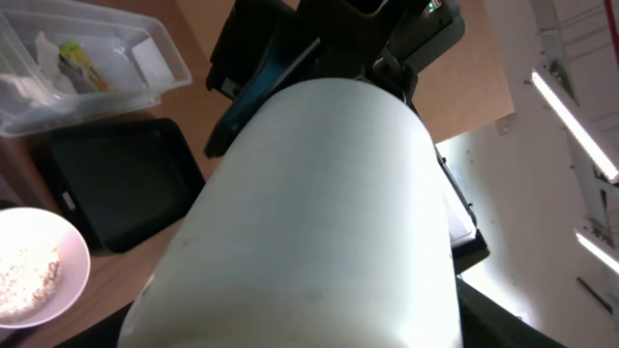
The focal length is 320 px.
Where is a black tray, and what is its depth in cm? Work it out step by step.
Pixel: (119, 169)
Endpoints: (96, 126), (156, 233)
Apparent size = sqrt((156 - 96)^2 + (233 - 126)^2) = 123 px
Physical size: about 19.7 cm
Distance = focal length * physical size / apparent size = 320 * 19.7 / 123 = 51.3 cm
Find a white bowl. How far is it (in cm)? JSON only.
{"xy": [33, 223], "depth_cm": 34.5}
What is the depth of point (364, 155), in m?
0.074
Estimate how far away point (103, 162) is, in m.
0.496
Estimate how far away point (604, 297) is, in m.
3.656
